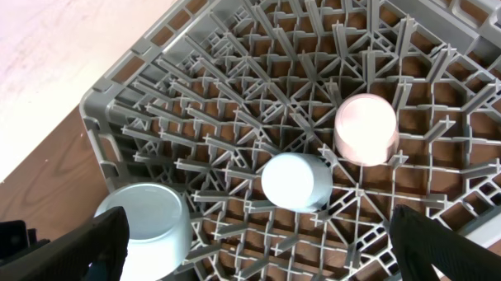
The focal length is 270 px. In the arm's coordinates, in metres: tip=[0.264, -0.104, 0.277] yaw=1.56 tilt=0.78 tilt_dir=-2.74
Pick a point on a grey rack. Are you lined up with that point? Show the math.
Grey rack: pixel (246, 94)
Spot straight below the gripper: (342, 212)
Error right in the picture ≈ -0.133 m
Error up in the picture ≈ 0.179 m
Picture right, in the arm's axes = (cos(yaw), sin(yaw)) = (cos(1.56), sin(1.56)) = (0.011, 1.000)
Picture up, in the arm's axes = (-sin(yaw), cos(yaw)) = (-1.000, 0.011)
Move = error right × picture right + error up × picture up = -0.133 × (0.011, 1.000) + 0.179 × (-1.000, 0.011) = (-0.180, -0.131) m
Goal = tip + move = (0.264, -0.104) + (-0.180, -0.131) = (0.084, -0.235) m
Distance to move = √((-0.180)² + (-0.131)²) = 0.223 m
Lined up (within 0.02 m)? 0.223 ≥ 0.02, so no
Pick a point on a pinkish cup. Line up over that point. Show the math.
Pinkish cup: pixel (366, 128)
Spot straight below the gripper: (342, 212)
Error right in the picture ≈ 0.038 m
Error up in the picture ≈ 0.081 m
Picture right, in the arm's axes = (cos(yaw), sin(yaw)) = (cos(1.56), sin(1.56)) = (0.011, 1.000)
Picture up, in the arm's axes = (-sin(yaw), cos(yaw)) = (-1.000, 0.011)
Move = error right × picture right + error up × picture up = 0.038 × (0.011, 1.000) + 0.081 × (-1.000, 0.011) = (-0.081, 0.039) m
Goal = tip + move = (0.264, -0.104) + (-0.081, 0.039) = (0.183, -0.065) m
Distance to move = √((-0.081)² + 0.039²) = 0.090 m
Lined up already (within 0.02 m)? 0.090 ≥ 0.02, so no
